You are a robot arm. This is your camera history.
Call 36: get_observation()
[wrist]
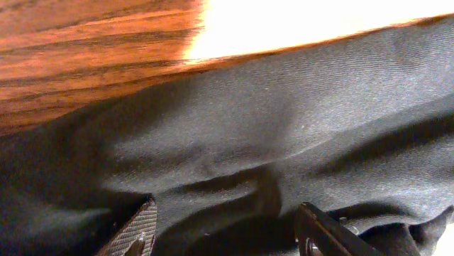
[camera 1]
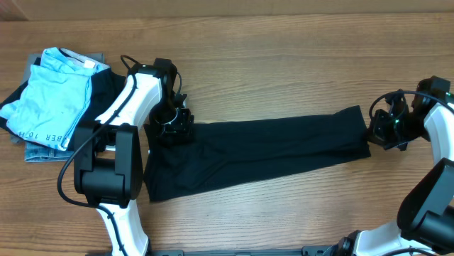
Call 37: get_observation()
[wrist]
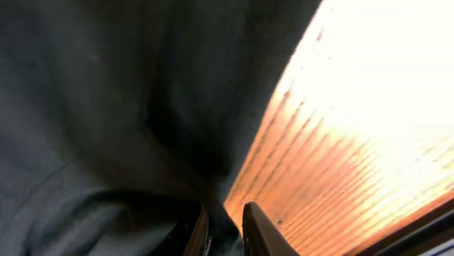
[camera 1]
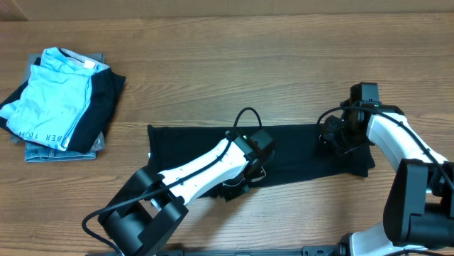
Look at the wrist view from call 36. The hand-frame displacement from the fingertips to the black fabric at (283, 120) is 0.025 m to the right, 0.032 m up and 0.018 m forward.
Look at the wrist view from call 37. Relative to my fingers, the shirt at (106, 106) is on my left.
